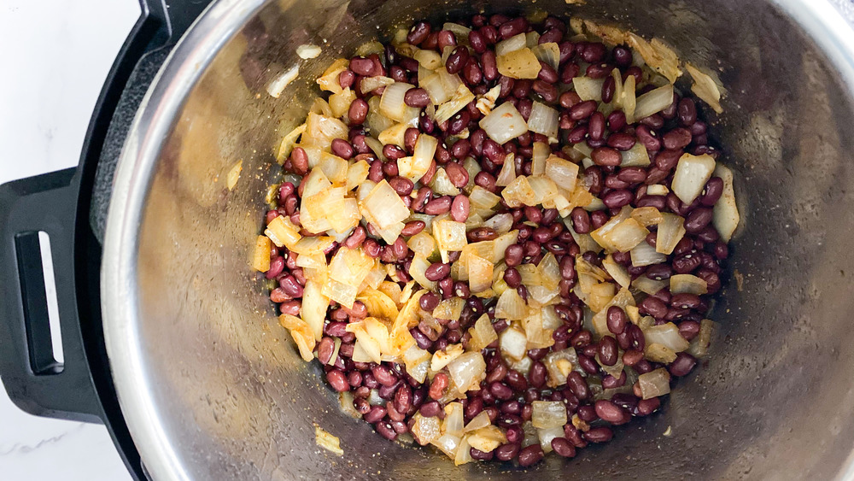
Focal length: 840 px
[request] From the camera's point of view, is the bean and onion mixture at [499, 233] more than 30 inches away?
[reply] no
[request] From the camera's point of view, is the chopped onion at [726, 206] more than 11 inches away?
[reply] yes
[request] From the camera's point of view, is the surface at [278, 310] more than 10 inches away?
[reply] yes
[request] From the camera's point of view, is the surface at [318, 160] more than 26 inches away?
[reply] no
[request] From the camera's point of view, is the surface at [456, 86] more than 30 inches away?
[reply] no
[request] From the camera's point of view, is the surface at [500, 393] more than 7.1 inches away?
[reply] yes
